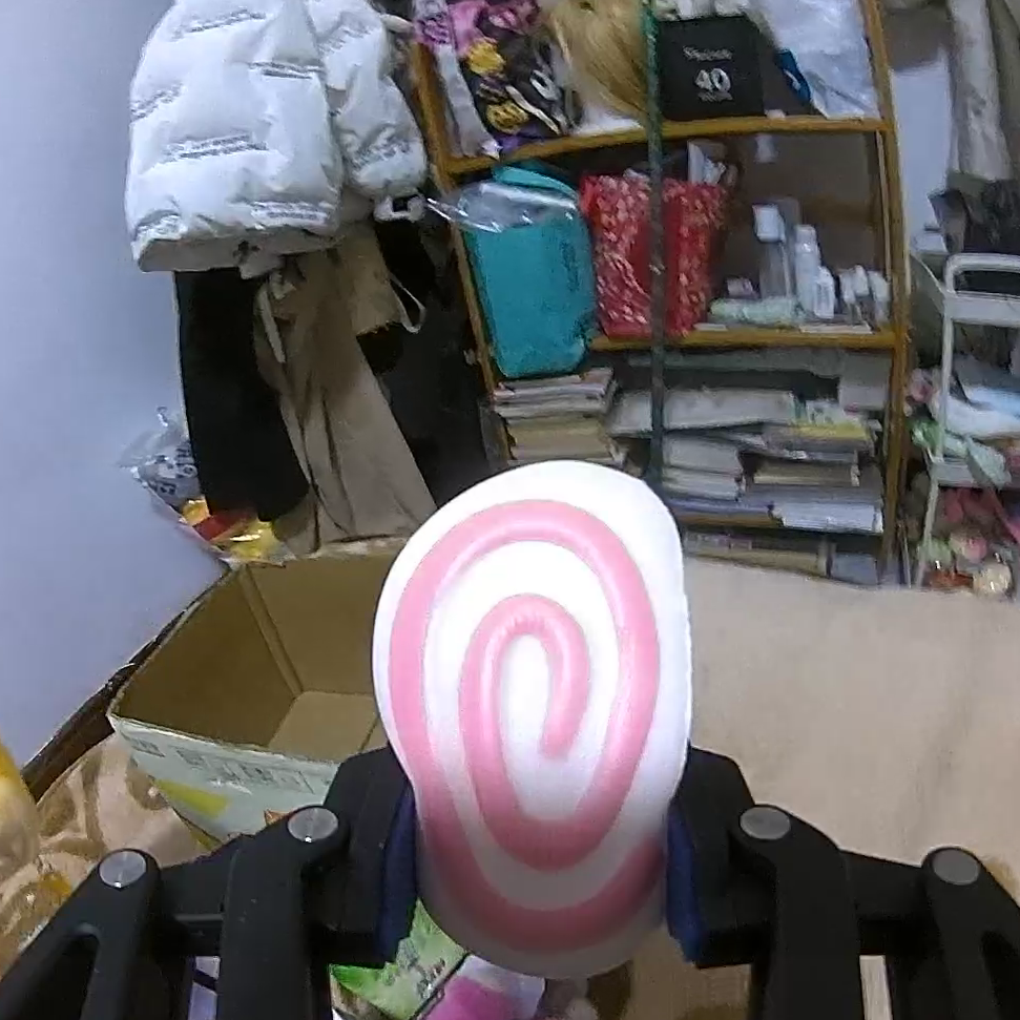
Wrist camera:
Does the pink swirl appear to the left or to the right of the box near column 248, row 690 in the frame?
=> right
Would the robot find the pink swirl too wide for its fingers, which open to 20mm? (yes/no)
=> Yes.
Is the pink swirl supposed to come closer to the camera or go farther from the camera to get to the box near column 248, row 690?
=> farther
